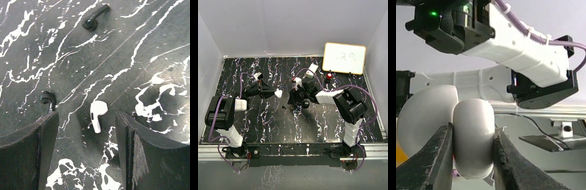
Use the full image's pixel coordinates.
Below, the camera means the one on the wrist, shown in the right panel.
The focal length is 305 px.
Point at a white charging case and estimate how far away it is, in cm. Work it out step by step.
Location: (473, 139)
Endpoints: (473, 98), (473, 178)
Span in pixels = 178 - 98 = 80 px
True span ~ 3.8 cm
Depth = focal length * true span / span in pixels = 305 * 3.8 / 80 = 14.5 cm
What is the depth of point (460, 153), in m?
0.138
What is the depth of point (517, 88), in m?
0.519
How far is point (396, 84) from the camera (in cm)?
57.9
